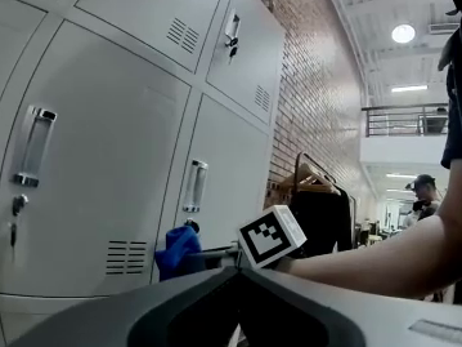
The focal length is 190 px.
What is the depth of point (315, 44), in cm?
215.0
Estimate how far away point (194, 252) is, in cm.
30.9
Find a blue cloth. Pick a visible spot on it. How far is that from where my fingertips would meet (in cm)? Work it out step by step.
Where the fingertips would meet: pixel (251, 265), depth ≈ 11.0 cm
Blue cloth: pixel (182, 240), depth ≈ 29.9 cm
Ahead = object depth - fingertip depth = 29.9 - 11.0 = 18.9 cm
Right of the fingertips ≈ -9.9 cm
Down from the fingertips ≈ 5.1 cm
Total distance = √(ahead² + right² + down²) = √(18.9² + (-9.9)² + 5.1²) = 21.9 cm
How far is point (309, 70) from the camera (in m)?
1.97
